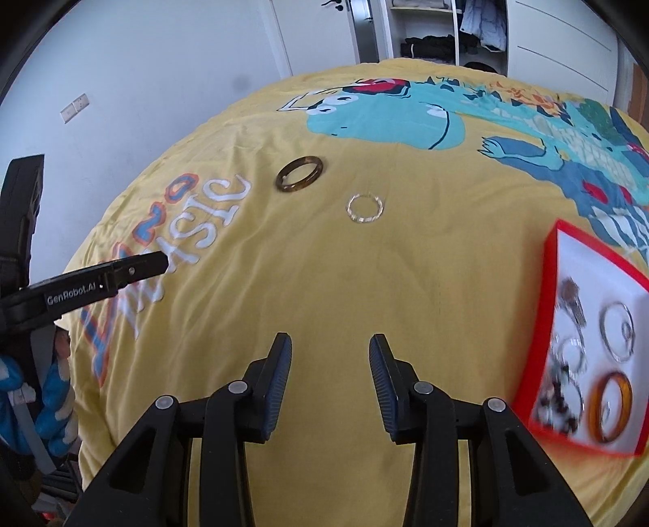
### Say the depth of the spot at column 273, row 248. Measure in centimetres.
Somewhere near 27.0 centimetres.

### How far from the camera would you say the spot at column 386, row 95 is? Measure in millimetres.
It's 485 millimetres away.

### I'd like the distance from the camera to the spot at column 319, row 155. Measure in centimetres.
The depth is 35.5 centimetres.

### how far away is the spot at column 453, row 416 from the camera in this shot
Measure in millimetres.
I'd say 62 millimetres.

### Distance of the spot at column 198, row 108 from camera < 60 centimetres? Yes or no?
No

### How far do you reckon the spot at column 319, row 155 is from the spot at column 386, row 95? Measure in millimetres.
Somewhere around 328 millimetres.

